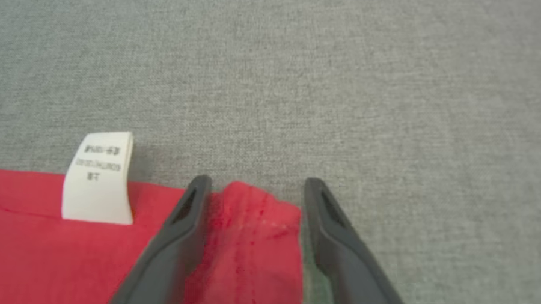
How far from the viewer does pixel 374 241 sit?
0.100 meters

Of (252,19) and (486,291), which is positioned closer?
(486,291)

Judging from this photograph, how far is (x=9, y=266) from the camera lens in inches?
3.72

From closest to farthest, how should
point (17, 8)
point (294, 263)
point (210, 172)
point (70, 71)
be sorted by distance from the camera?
point (294, 263), point (210, 172), point (70, 71), point (17, 8)

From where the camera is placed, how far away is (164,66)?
0.136m

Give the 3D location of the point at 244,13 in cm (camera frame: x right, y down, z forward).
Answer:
(-1.3, -7.0, 15.1)

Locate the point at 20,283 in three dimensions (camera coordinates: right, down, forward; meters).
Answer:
(-0.086, 0.045, 0.092)

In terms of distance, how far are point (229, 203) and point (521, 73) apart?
13.8 cm

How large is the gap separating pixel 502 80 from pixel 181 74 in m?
0.141

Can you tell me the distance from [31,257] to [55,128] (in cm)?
5.5

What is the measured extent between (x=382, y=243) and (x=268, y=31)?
4.24 inches

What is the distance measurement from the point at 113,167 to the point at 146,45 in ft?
0.248

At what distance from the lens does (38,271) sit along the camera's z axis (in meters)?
0.094

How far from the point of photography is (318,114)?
0.400ft

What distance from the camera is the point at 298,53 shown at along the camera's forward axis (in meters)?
0.138

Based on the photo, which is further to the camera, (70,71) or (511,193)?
(70,71)

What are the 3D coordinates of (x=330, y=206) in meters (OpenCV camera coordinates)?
(0.019, 0.017, 0.091)

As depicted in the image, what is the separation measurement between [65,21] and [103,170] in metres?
0.112

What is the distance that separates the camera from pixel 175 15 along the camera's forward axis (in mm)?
152

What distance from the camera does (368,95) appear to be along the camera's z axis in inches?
4.95

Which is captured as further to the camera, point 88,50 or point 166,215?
point 88,50

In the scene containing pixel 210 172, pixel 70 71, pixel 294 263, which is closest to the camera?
pixel 294 263

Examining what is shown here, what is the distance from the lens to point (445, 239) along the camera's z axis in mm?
100
